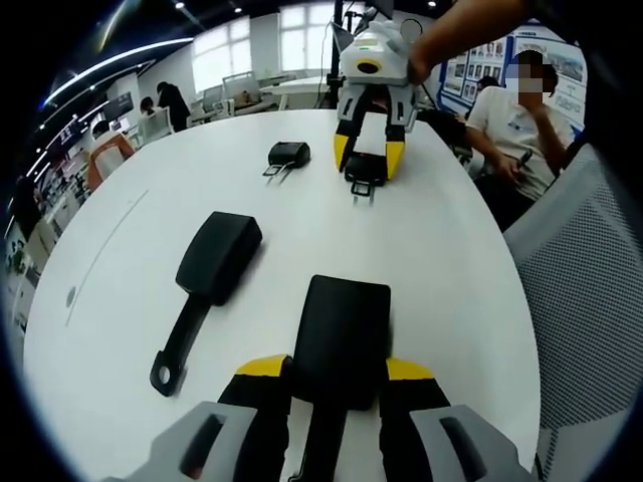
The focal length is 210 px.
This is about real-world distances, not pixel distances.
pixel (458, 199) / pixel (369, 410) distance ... 261 millimetres.
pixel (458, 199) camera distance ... 237 millimetres.
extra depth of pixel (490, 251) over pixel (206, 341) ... 56 millimetres.
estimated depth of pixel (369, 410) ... 102 millimetres.
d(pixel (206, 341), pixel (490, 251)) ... 273 millimetres.
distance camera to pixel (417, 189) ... 245 millimetres.
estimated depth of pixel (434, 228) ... 199 millimetres.
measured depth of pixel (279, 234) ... 190 millimetres.
